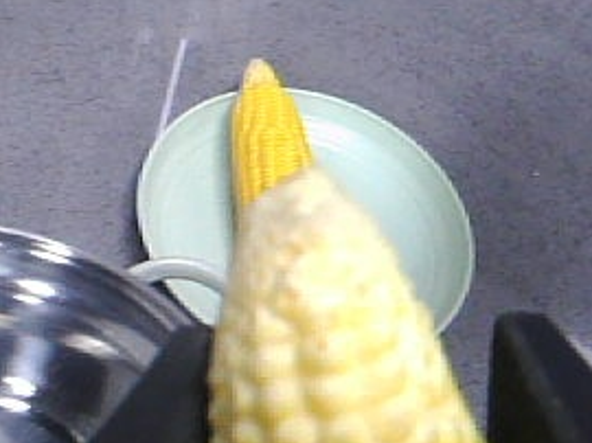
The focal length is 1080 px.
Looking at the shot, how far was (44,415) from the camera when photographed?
1.501 ft

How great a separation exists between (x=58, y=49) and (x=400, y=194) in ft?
0.75

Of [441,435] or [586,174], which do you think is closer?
[441,435]

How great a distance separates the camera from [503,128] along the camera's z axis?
0.74 metres

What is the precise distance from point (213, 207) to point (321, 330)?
51.9 centimetres

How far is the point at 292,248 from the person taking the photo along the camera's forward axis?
9.6 centimetres

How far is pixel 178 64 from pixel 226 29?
0.05 meters

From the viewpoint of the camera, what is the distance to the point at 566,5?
846mm

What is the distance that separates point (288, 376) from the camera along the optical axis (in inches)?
3.66

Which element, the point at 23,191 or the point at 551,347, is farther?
the point at 23,191

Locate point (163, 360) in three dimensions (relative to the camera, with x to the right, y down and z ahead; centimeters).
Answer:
(-1.2, 1.3, 10.4)

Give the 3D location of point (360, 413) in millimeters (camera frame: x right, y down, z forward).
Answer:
(5, 16, 91)

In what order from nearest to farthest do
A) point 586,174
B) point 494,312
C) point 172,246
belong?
point 172,246, point 494,312, point 586,174

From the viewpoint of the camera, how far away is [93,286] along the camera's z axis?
42.7 cm

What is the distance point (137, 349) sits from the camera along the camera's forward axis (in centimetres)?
42.5

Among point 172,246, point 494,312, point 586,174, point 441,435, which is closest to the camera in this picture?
point 441,435

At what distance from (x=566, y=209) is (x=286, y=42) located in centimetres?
21.8

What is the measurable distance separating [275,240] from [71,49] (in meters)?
0.60

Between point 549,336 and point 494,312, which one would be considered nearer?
point 549,336

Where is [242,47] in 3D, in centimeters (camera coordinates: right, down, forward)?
(-3.6, -11.6, 71.5)

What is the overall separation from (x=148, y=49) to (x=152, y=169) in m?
0.12

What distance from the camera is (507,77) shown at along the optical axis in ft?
2.53

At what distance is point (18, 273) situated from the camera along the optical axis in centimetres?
42.6
